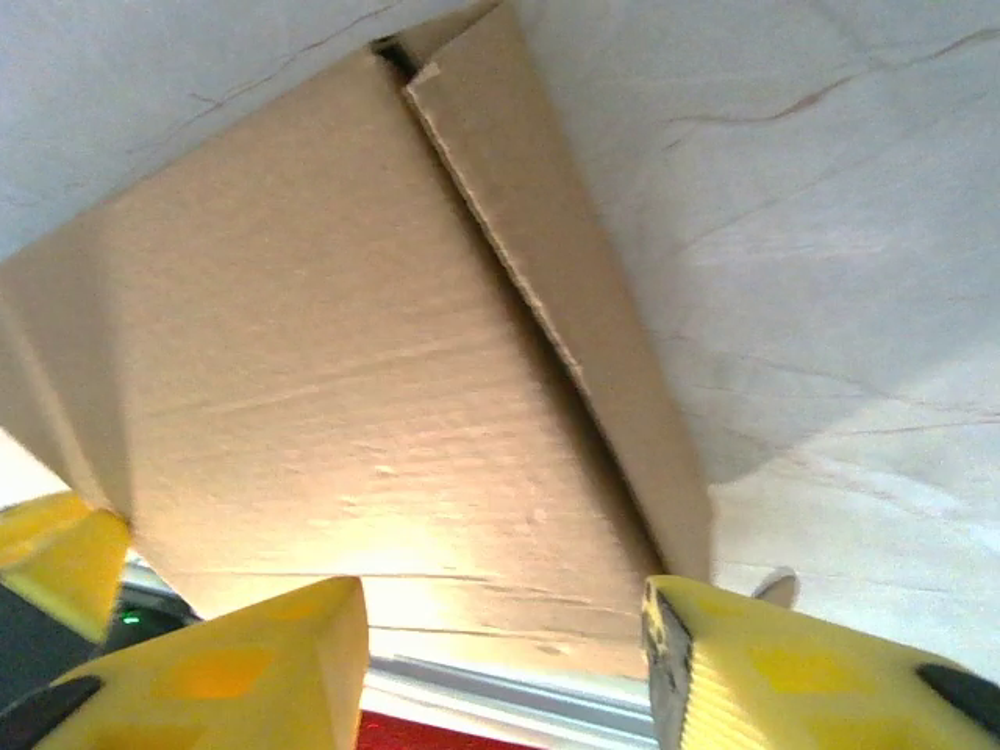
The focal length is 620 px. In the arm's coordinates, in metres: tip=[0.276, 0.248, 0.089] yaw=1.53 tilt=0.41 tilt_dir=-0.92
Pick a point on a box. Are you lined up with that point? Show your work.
Box: pixel (346, 344)
Going straight down, the gripper lands at: (601, 319)
Gap right in the picture ≈ -0.043 m
Gap up in the picture ≈ 0.016 m, ignoring height (the point only appears below the landing spot because of the viewpoint)
Picture right, in the arm's axes = (cos(yaw), sin(yaw)) = (cos(1.53), sin(1.53)) = (0.041, 0.999)
Picture up, in the arm's axes = (-sin(yaw), cos(yaw)) = (-0.999, 0.041)
Move = gap right × picture right + gap up × picture up = -0.043 × (0.041, 0.999) + 0.016 × (-0.999, 0.041) = (-0.018, -0.042) m
New position = tip + move = (0.276, 0.248) + (-0.018, -0.042) = (0.258, 0.206) m
Length of the move = √((-0.018)² + (-0.042)²) = 0.046 m
Lined up (within 0.02 m)? 0.046 ≥ 0.02, so no
